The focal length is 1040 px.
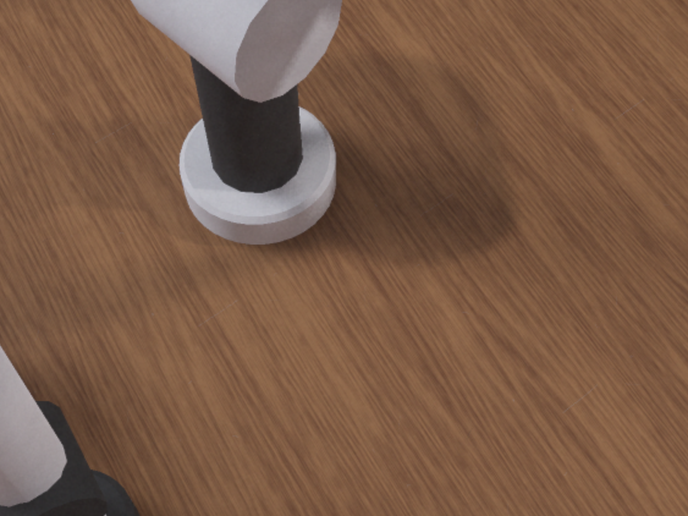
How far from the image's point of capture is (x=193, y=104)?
0.833 m

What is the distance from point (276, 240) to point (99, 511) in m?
0.267

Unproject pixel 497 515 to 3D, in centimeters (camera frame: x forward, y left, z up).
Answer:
(66.1, -9.8, -16.4)

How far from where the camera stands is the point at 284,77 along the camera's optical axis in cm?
63.2

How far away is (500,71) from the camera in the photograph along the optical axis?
2.783 ft

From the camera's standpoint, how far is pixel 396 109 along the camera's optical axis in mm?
829

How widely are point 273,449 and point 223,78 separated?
24.2 centimetres

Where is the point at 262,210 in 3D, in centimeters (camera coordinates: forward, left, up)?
(73.9, 5.8, 3.3)

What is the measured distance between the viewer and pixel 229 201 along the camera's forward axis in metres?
0.744

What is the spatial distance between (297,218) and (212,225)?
0.208ft

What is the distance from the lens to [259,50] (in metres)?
0.595

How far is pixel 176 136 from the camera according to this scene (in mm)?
817

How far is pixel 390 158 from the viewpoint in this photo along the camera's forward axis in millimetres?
805

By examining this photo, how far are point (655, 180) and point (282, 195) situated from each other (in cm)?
28.6

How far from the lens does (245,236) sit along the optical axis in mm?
754

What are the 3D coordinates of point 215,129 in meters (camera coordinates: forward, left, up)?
(0.696, 0.085, 0.085)
